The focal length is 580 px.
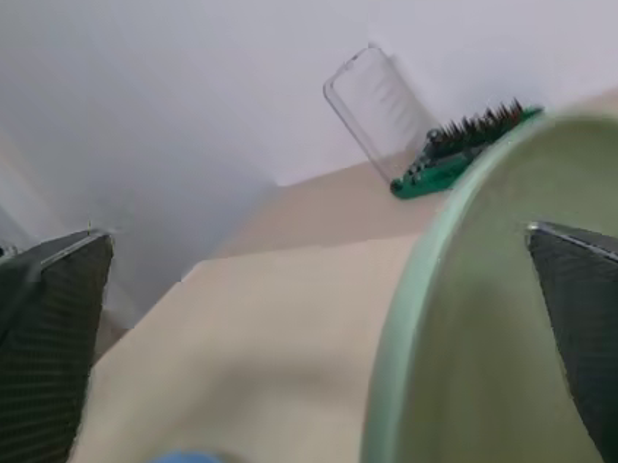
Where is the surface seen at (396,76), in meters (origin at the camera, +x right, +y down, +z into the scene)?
(0.107, -0.192, 0.712)

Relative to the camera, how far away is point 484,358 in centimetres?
10.4

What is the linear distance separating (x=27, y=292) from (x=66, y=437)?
23 mm

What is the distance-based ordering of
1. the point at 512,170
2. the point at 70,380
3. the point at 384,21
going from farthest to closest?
the point at 384,21 → the point at 512,170 → the point at 70,380

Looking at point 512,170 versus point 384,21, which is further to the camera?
point 384,21

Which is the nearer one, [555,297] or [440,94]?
[555,297]

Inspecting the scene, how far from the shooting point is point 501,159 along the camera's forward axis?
0.12 m

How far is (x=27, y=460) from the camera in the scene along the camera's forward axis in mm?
66

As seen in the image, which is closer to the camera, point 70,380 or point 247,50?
point 70,380

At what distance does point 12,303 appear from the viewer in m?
0.07

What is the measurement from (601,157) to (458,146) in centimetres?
51.8

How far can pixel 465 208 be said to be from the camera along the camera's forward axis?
4.13 inches

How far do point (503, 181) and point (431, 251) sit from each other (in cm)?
3.1

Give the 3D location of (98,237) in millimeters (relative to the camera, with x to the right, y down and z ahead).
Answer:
(-34, 1, 90)

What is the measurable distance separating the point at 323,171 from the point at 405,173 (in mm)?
227

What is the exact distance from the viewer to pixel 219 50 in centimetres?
84.4

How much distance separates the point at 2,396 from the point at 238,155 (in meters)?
0.94

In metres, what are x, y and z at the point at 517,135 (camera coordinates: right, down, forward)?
(0.044, -0.020, 0.123)

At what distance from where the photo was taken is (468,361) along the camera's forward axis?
104 mm

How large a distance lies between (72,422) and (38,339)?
0.02 meters

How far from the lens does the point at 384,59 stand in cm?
70.5

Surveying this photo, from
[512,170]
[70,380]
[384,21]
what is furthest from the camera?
[384,21]

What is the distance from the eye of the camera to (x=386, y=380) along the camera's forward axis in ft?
0.31
